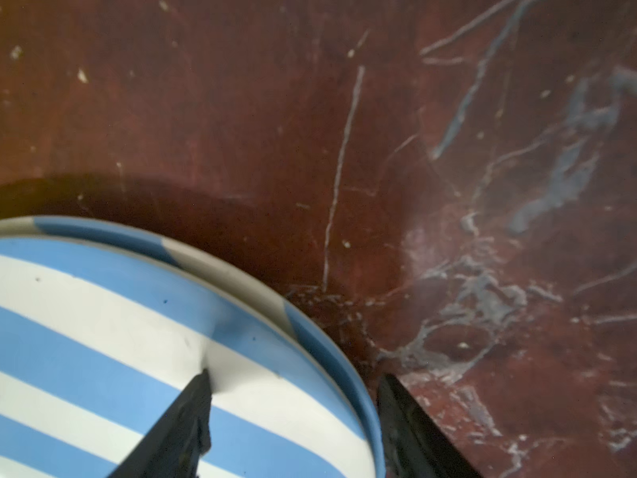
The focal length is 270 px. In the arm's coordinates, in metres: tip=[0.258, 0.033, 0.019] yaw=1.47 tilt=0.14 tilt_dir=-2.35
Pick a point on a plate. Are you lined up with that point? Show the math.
Plate: at (66, 334)
Going straight down, the gripper lands at: (288, 387)
Offset right in the image ~ -0.076 m
Offset up in the image ~ 0.017 m
Image right, in the arm's axes = (cos(yaw), sin(yaw)) = (cos(1.47), sin(1.47)) = (0.101, 0.995)
Image up, in the arm's axes = (-sin(yaw), cos(yaw)) = (-0.995, 0.101)
Move = offset right * image right + offset up * image up = -0.076 * (0.101, 0.995) + 0.017 * (-0.995, 0.101) = (-0.025, -0.074) m
New position = tip + move = (0.258, 0.033) + (-0.025, -0.074) = (0.233, -0.041) m
Length of the move = sqrt((-0.025)**2 + (-0.074)**2) = 0.078 m
Lined up (within 0.02 m)? 0.078 >= 0.02, so no
